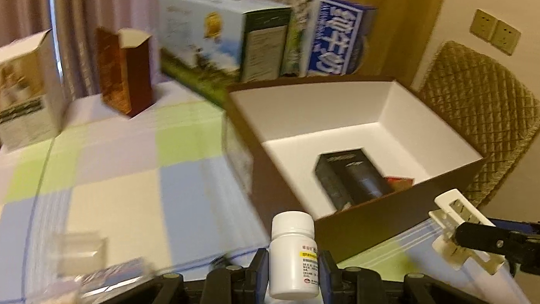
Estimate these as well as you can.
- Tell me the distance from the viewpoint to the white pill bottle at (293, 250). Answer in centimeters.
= 14.4
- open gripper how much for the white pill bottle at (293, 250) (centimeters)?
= 2.5
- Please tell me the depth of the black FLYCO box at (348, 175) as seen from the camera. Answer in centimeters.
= 39.7
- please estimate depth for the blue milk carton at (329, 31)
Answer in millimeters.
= 530
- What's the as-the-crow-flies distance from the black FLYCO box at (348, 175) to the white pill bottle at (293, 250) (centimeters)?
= 26.8
